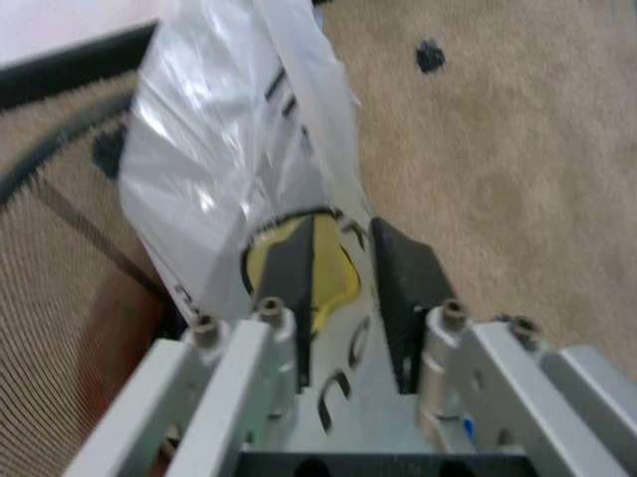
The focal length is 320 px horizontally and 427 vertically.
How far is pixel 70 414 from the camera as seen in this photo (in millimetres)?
361

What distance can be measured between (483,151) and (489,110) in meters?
0.07

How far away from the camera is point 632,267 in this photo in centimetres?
53.5

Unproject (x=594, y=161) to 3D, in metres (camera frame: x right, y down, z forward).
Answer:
(0.507, -0.109, 0.578)

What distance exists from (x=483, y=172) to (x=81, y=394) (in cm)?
61.6

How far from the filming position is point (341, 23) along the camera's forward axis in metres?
0.56

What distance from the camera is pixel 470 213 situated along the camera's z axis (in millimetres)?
513

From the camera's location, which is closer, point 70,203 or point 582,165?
point 70,203

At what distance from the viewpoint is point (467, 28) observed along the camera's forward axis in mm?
608

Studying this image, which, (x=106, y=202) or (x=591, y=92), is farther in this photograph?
(x=591, y=92)

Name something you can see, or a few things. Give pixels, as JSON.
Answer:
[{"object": "garbage bag", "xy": [238, 169]}]

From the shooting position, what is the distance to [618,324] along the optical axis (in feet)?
1.66

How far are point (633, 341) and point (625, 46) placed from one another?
48.0 cm

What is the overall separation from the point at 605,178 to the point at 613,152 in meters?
0.05

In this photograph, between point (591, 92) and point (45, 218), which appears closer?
point (45, 218)

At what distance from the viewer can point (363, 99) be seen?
21.03 inches

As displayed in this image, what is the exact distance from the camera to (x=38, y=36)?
1.255 feet

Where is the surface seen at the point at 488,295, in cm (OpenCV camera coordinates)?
(26.1, 6.2, 48.5)
